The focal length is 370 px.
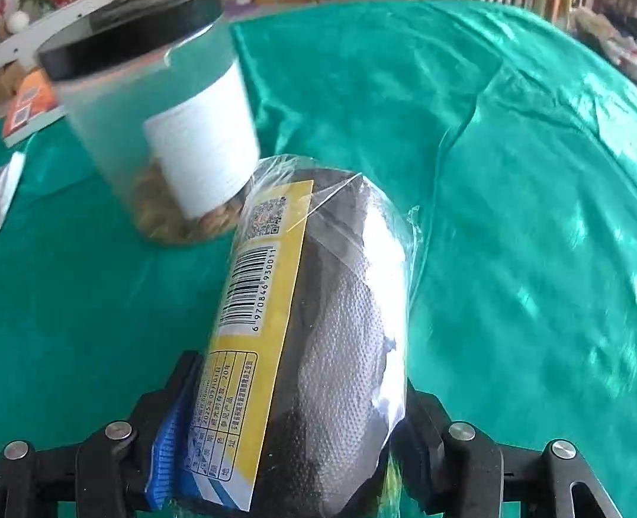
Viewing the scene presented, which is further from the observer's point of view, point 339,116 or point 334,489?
point 339,116

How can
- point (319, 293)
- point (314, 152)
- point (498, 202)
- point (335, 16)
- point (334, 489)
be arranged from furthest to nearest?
point (335, 16)
point (314, 152)
point (498, 202)
point (319, 293)
point (334, 489)

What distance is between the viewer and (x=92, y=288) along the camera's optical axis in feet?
0.581

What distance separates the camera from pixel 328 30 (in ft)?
1.109

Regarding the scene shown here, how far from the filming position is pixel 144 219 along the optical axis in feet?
0.561

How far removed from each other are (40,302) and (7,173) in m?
0.151

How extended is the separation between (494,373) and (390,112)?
0.185 m

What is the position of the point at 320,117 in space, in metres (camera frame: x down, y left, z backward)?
(-0.099, -0.003, -0.243)

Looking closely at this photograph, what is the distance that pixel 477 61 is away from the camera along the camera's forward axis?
28.9 centimetres

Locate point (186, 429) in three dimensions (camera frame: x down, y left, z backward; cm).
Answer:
(4.4, 3.3, -8.3)

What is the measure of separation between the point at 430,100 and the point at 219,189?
0.584ft

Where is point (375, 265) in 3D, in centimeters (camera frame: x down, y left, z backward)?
(0.2, -1.6, -9.9)

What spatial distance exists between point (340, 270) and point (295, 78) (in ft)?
0.789

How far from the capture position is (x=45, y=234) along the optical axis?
20.5cm

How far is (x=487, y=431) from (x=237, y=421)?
0.350 ft

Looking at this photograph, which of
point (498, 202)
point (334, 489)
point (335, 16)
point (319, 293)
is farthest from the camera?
point (335, 16)

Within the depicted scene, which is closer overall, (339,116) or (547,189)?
(547,189)

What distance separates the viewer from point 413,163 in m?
0.209

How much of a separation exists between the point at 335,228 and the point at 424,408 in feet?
0.179

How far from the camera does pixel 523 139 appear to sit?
0.726 ft

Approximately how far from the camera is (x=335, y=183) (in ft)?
0.368

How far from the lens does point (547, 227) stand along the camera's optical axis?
18.0cm
